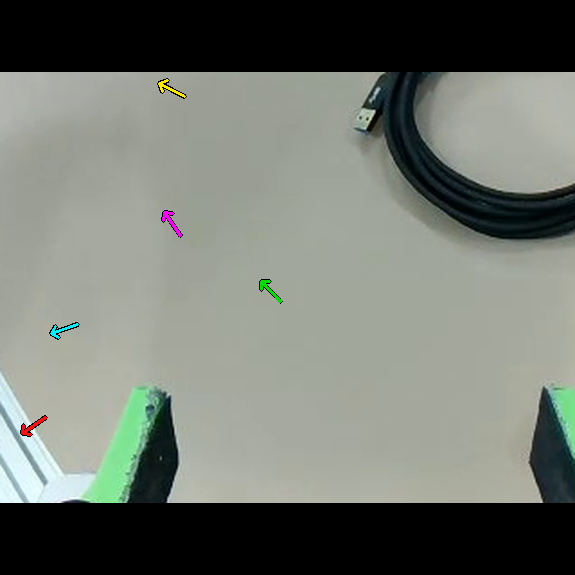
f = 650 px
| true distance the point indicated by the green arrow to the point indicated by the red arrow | 336 millimetres. |
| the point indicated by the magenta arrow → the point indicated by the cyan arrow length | 102 millimetres. |
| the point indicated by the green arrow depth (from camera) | 339 millimetres. |
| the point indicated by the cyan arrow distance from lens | 379 millimetres. |
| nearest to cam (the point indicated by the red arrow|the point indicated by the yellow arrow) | The point indicated by the yellow arrow. |
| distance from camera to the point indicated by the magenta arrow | 374 millimetres. |
